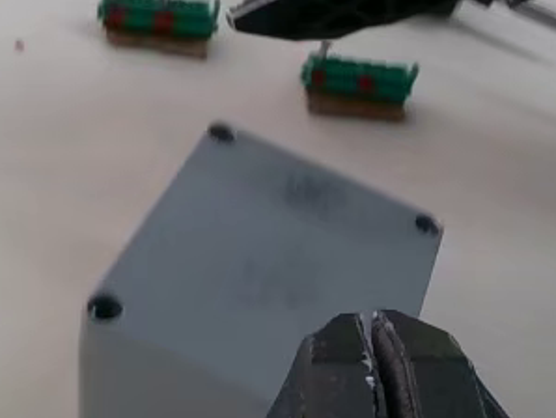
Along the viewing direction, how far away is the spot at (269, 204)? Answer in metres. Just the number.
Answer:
0.184
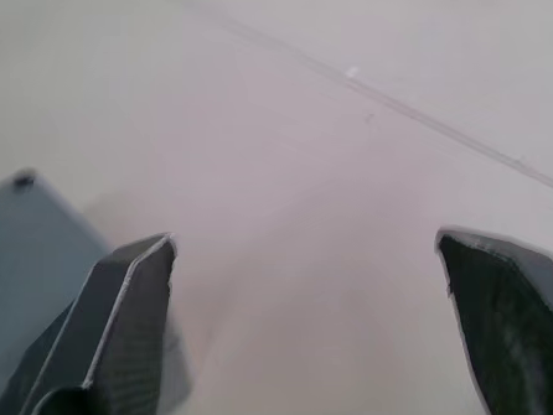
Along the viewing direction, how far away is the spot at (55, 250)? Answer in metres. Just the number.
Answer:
0.133
